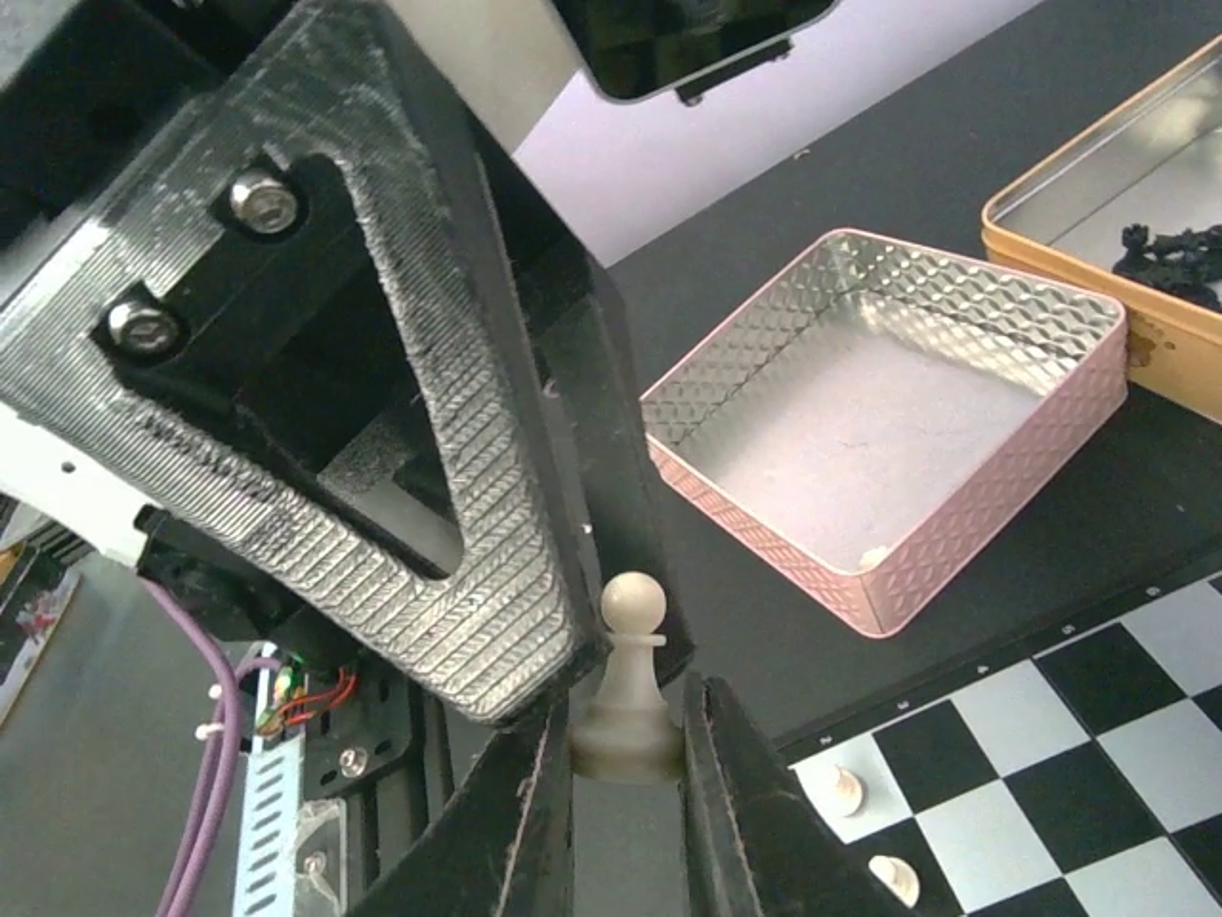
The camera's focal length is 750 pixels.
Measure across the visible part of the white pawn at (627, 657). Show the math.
True size ≈ 2.8 cm
Edge pixels: (627, 574), (627, 782)
Apparent size = 782 - 574 = 208 px
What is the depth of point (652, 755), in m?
0.085
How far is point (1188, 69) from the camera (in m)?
0.374
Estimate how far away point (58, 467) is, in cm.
32.7
